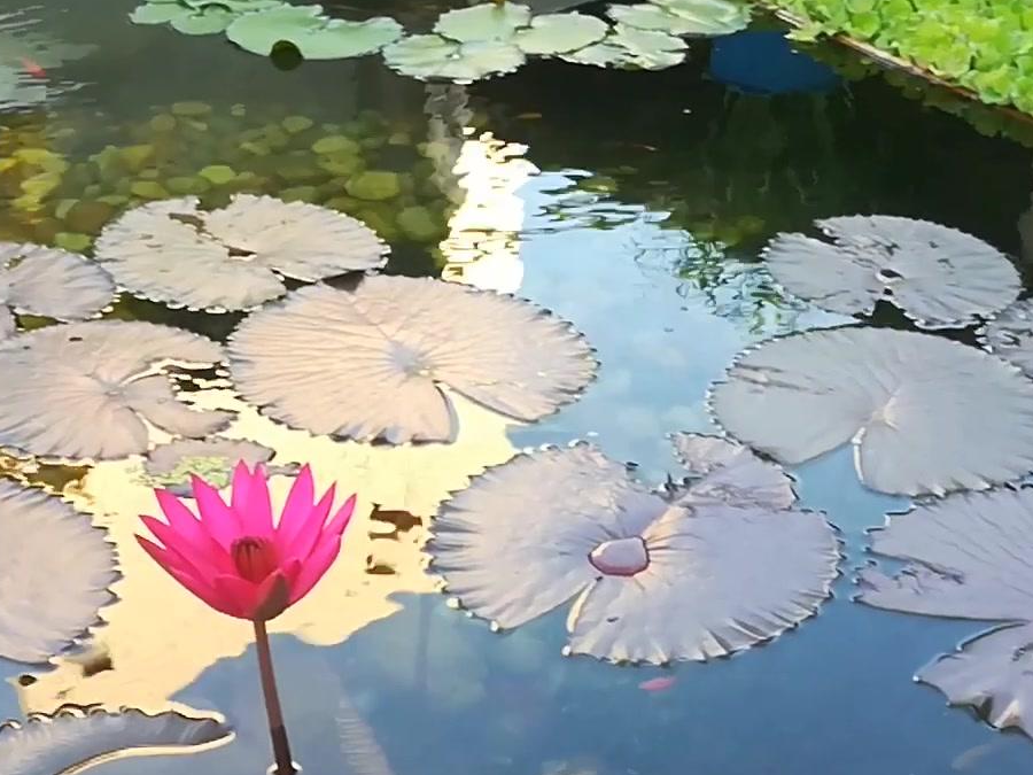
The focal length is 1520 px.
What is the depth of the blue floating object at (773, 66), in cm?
342.4
